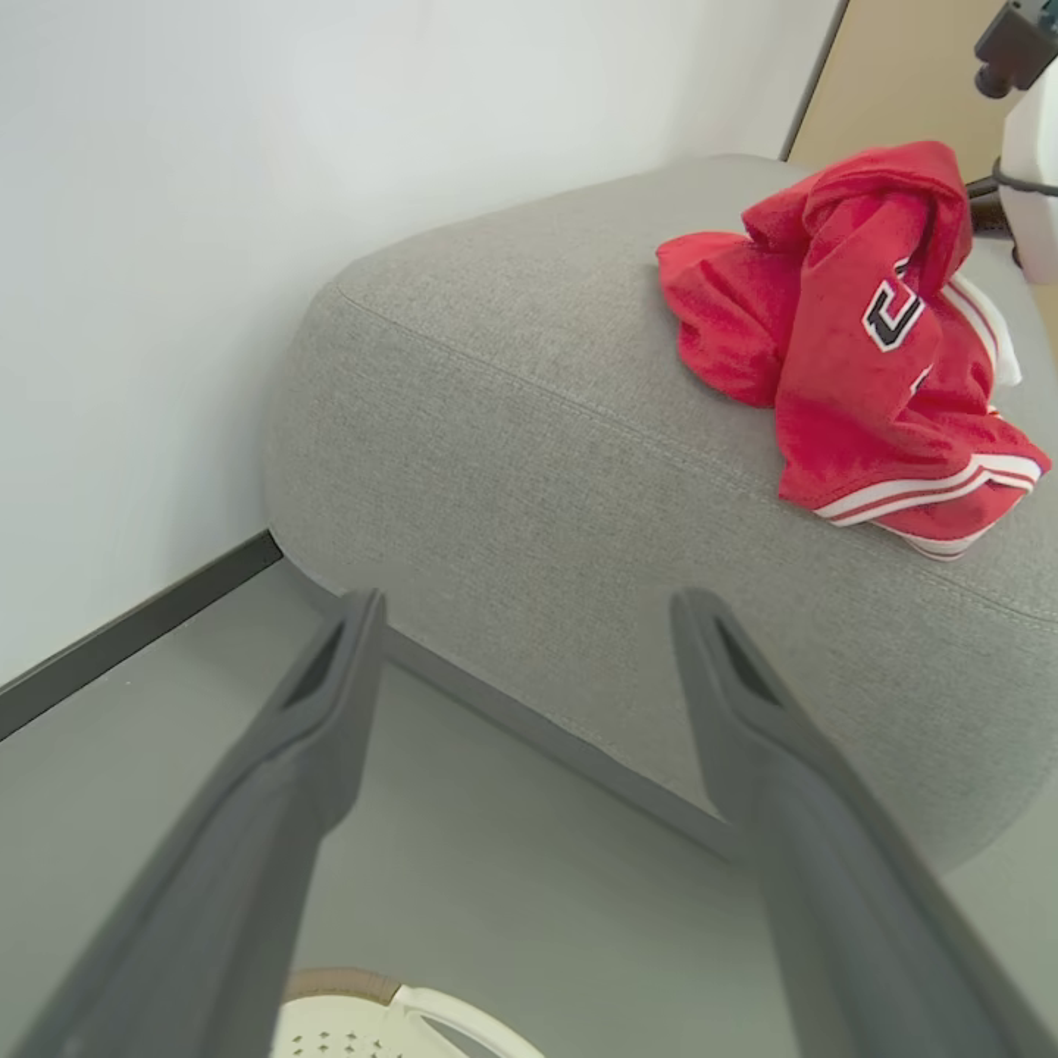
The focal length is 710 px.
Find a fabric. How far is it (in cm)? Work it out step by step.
Pixel: (841, 332)
Edges: (795, 185), (905, 540)
Apparent span = sqrt((905 - 795)^2 + (540 - 185)^2) = 372 px
Physical span ≈ 18.1 cm
Depth = focal length * physical span / apparent span = 710 * 18.1 / 372 = 34.5 cm
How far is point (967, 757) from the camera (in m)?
0.362
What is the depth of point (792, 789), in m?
0.077
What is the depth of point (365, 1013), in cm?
29.8
